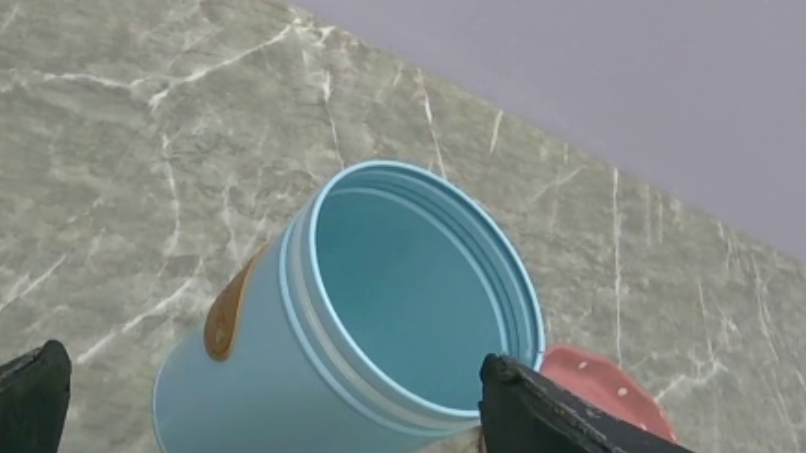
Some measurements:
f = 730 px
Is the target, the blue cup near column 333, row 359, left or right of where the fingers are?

Hmm, right.

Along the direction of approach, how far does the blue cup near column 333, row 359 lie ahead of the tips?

Around 0.050 m to go.

